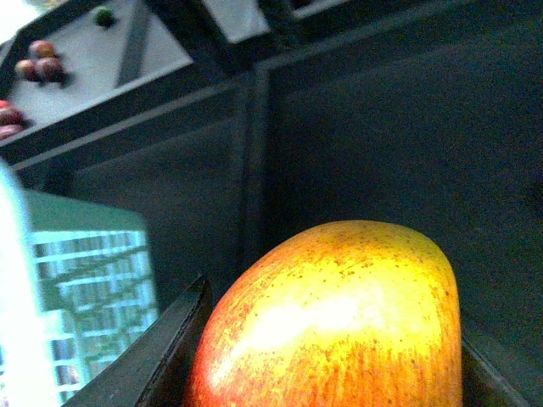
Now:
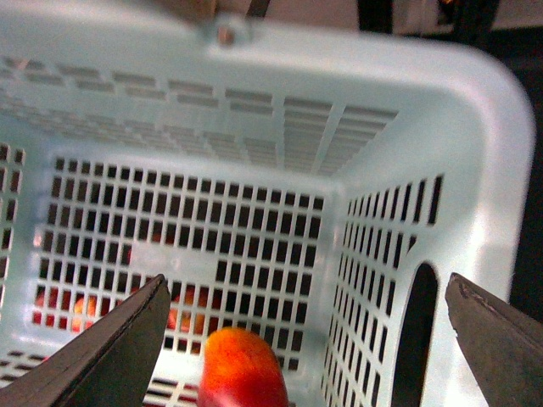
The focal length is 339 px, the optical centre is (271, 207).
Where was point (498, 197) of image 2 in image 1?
out of view
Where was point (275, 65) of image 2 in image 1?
out of view
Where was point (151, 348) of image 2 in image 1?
on the gripper
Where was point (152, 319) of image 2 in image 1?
on the gripper
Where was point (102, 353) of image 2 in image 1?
on the gripper
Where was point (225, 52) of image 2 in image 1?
out of view
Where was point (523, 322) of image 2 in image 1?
on the gripper
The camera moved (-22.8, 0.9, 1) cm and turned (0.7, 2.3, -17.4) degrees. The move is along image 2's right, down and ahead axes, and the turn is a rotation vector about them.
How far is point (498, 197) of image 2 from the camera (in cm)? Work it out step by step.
In image 1: out of view, so can't triangulate
Estimated depth ≈ 13.3 cm
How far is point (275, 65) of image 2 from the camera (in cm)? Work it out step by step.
In image 1: out of view, so can't triangulate
Estimated depth ≈ 13.9 cm
